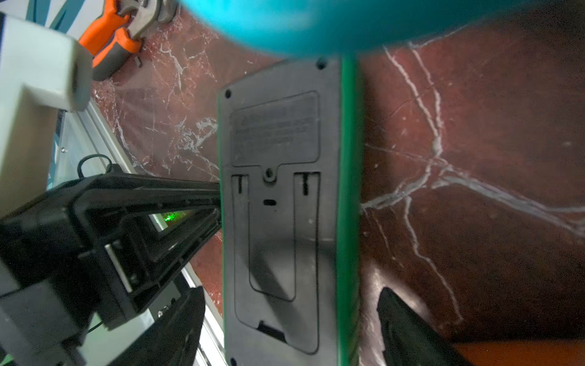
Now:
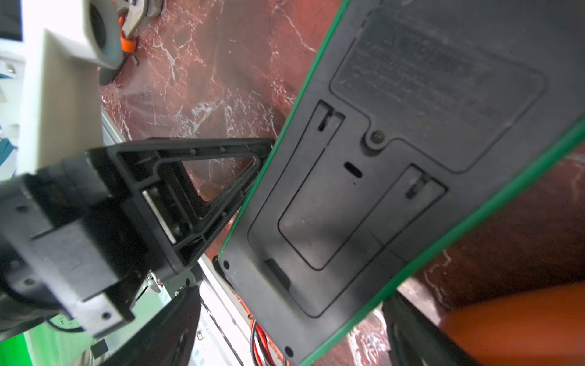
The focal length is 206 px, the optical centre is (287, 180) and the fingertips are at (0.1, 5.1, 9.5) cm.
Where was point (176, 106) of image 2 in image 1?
[179, 116]
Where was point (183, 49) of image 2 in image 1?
[194, 60]
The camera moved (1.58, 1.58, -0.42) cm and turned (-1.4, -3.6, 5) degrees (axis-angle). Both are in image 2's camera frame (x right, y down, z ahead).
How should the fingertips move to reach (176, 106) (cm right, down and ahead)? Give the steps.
Same point in image 1: (179, 116)
Lens distortion: small
Without the rotation = (179, 116) rotated by (1.4, 3.6, -5) degrees = (189, 121)
Shift in y = 121 - 106 = 15 px
Pixels from centre = 121 - 180 = -59 px
Depth = (focal length * move down - pixels from centre * move ahead) / shift = (206 * 1.58 - (-59) * (-0.42)) / 15 = (325.48 - 24.78) / 15 = 300.7 / 15 = 20.0 cm
Right of the camera: about -10.8 cm
Down from the camera: about -6.7 cm
Offset = (right, down, depth) - fingertips = (-10.8, -6.7, 20.0) - (0.1, 5.1, 9.5) = (-10.9, -11.8, 10.5) cm
Between the fingers? no
